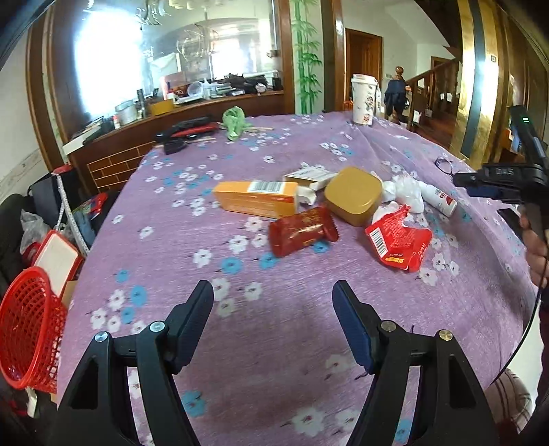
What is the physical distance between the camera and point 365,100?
0.549 m

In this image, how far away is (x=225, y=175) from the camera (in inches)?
14.68

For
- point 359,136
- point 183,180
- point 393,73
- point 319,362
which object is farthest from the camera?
point 393,73

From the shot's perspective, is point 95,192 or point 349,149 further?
point 95,192

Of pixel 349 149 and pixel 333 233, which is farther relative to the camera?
pixel 349 149

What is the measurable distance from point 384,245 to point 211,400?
0.224 metres

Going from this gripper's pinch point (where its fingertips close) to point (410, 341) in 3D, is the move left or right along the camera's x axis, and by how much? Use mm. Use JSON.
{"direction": "right", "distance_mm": 53}

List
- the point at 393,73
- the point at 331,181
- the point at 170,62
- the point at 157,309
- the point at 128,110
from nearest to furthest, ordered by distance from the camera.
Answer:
the point at 157,309
the point at 331,181
the point at 128,110
the point at 170,62
the point at 393,73

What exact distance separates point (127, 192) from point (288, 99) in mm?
778

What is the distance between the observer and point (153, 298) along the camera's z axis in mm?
187

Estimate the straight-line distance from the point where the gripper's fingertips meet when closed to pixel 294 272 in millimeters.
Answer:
81

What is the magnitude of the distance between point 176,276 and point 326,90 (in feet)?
3.619

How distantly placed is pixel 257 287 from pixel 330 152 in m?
0.352

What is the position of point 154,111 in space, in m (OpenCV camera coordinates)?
(-0.504, -0.496, 0.689)

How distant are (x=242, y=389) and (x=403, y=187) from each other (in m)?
0.298

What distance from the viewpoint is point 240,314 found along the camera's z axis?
0.581 feet

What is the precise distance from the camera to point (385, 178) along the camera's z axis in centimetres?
34.1

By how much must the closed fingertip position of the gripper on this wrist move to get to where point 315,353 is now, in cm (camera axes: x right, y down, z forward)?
(3.4, 6.5, 1.5)

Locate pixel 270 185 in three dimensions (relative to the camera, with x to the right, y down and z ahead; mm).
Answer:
(-3, -51, 247)

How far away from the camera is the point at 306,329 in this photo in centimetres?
16.3

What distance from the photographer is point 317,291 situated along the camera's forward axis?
190 mm

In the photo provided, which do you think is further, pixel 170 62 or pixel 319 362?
pixel 170 62

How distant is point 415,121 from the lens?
2.465 m

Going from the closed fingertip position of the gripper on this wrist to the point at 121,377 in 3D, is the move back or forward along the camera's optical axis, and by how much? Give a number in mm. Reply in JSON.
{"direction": "back", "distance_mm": 84}

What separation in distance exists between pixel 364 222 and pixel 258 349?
7.50 inches

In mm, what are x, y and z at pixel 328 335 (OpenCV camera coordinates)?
(46, 89, 156)

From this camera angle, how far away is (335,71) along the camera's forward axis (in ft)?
2.474
